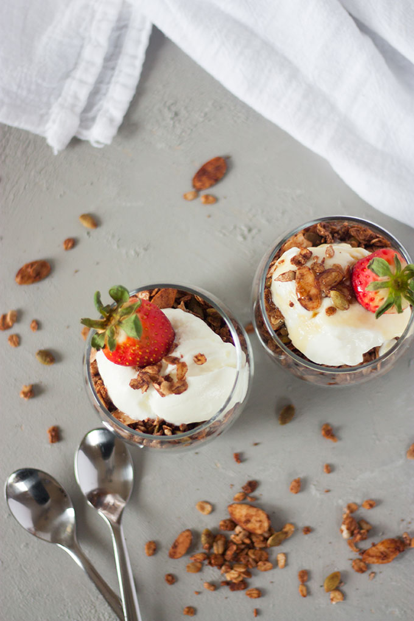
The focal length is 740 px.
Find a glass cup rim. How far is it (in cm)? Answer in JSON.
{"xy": [238, 369], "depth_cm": 35.1}
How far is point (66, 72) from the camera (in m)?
0.423
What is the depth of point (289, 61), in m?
0.406
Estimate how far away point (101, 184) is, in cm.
42.8
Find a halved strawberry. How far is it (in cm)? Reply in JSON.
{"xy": [130, 330], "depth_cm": 31.4}
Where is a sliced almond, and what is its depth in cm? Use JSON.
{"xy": [308, 288], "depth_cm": 33.6}
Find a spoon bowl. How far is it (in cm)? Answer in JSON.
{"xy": [105, 472], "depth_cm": 40.7}
